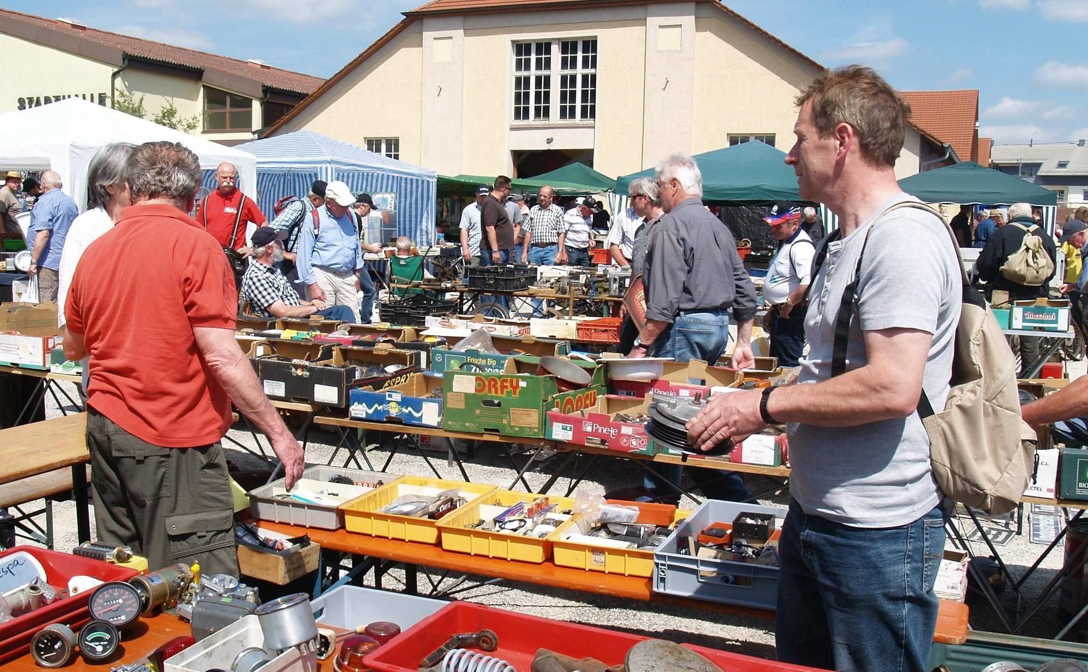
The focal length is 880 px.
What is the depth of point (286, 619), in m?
1.966
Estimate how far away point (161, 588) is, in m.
2.354
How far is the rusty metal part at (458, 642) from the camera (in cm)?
215.4
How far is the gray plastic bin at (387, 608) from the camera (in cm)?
250.2
